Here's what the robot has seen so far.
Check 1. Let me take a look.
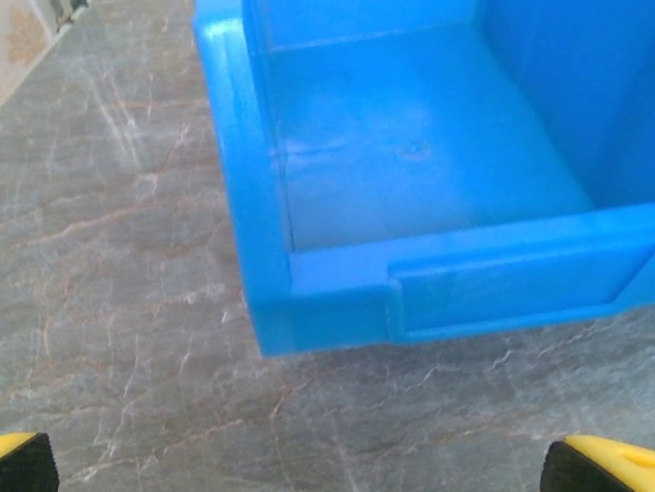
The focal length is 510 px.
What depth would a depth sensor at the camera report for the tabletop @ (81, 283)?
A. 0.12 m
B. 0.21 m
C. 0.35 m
B
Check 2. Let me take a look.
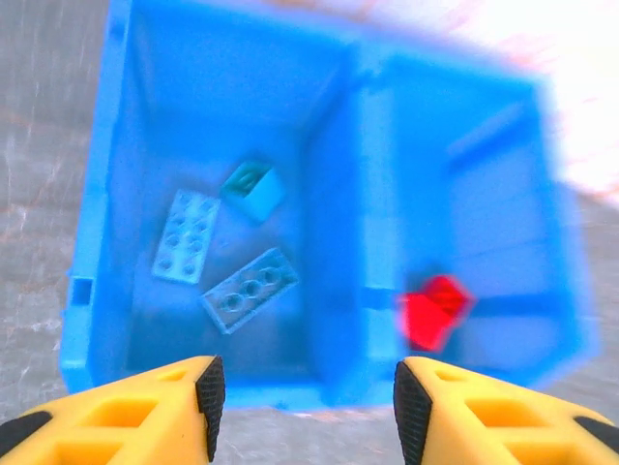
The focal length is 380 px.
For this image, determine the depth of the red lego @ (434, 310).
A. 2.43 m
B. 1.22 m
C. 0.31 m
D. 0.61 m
C
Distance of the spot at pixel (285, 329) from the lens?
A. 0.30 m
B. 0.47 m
A
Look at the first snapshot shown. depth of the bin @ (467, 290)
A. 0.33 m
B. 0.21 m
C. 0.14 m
C
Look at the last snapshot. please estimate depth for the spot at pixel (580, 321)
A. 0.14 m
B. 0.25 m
B
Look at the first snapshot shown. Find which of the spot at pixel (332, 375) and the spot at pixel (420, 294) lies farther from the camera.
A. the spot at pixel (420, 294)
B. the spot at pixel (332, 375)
B
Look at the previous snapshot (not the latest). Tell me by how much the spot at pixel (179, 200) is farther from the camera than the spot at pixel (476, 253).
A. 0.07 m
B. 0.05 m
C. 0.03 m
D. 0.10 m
D
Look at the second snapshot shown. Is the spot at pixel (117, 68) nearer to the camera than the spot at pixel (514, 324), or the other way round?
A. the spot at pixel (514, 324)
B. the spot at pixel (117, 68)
B
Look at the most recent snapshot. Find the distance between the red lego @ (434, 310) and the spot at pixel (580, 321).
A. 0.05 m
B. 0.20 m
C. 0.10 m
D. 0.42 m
C
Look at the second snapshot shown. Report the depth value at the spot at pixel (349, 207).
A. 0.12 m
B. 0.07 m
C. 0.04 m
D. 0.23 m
D
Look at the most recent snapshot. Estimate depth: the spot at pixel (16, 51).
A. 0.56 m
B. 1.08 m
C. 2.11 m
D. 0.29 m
D
